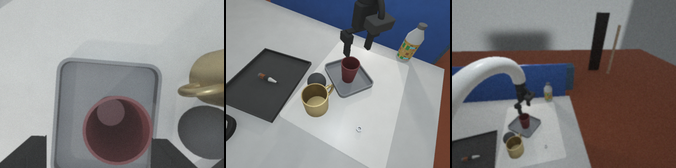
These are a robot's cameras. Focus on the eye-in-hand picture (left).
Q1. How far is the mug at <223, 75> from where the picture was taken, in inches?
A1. 7.2 inches.

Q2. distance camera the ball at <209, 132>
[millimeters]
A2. 186 millimeters.

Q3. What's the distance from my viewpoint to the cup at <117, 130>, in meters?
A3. 0.214 meters.

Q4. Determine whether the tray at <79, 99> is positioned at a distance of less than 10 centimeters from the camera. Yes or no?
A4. No.

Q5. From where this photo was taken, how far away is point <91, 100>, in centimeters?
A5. 23.2 centimeters.

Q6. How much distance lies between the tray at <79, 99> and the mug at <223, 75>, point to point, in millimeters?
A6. 176 millimeters.

